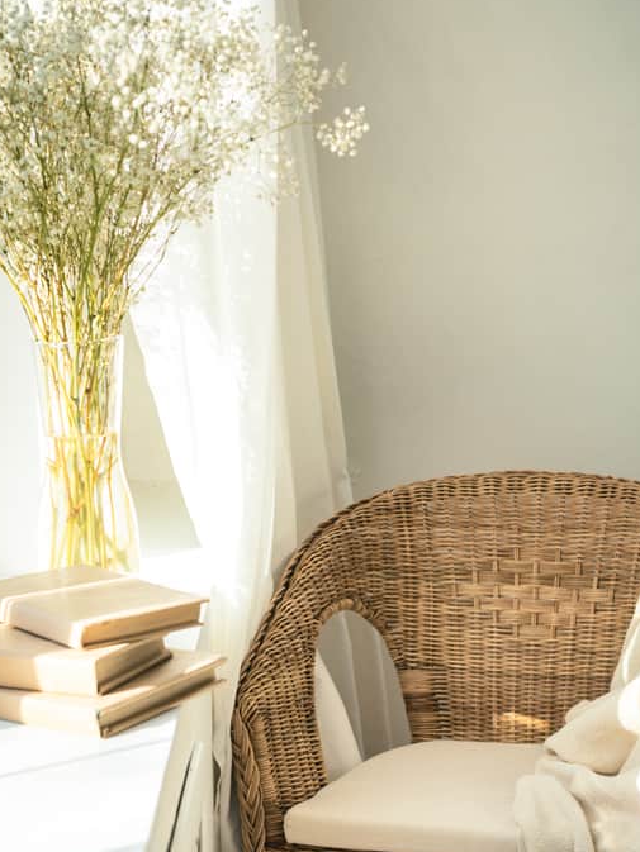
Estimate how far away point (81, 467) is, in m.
1.469
